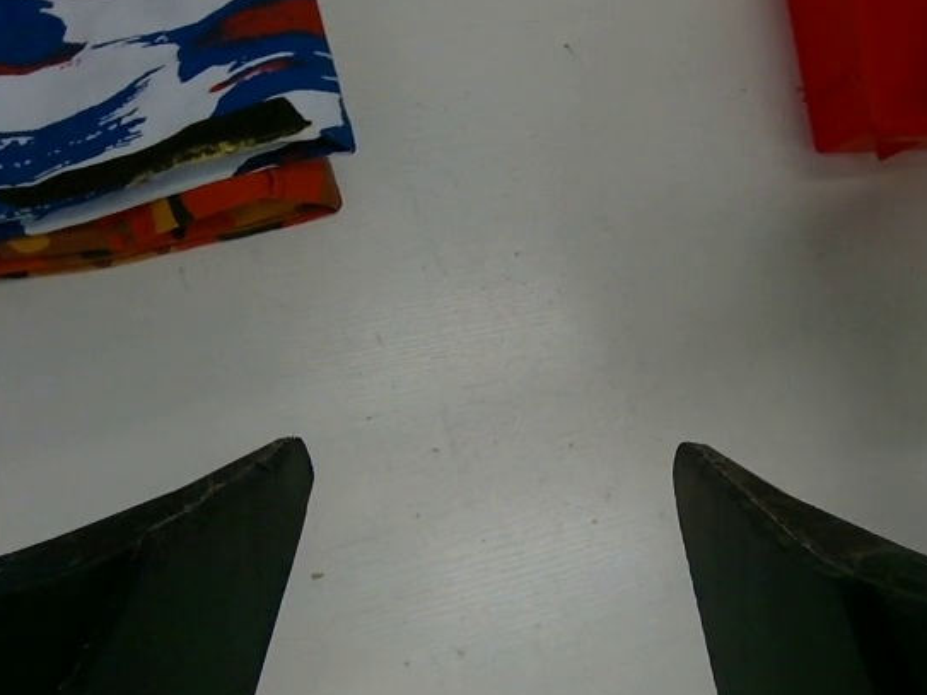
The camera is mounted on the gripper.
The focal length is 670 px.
* **the patterned garment at (140, 84) forward separation from the gripper tips along the gripper's pointing direction:** 251 mm
* **fingertip-to-patterned garment at (140, 84) lateral offset:** 187 mm left
